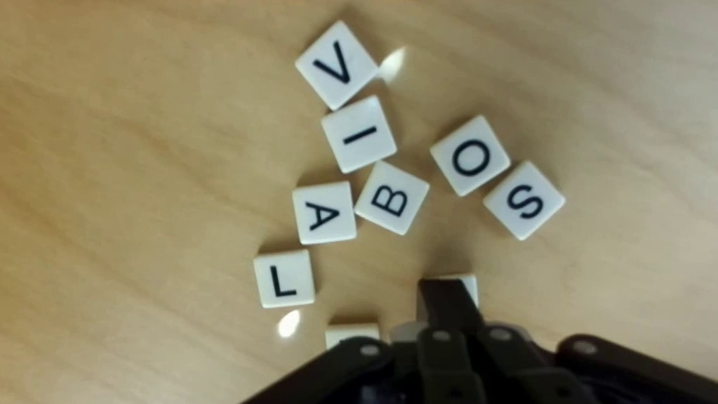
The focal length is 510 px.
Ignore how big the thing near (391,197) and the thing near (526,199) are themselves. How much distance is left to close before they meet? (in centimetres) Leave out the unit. 2
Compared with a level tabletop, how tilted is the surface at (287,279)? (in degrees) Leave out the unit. 1
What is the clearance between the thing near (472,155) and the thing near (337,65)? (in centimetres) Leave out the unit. 3
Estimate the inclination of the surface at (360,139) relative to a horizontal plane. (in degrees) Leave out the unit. 1
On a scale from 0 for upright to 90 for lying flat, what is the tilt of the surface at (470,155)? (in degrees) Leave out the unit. 89
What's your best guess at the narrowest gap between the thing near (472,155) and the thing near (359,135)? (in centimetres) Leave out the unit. 1
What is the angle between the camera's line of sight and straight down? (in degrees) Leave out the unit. 12
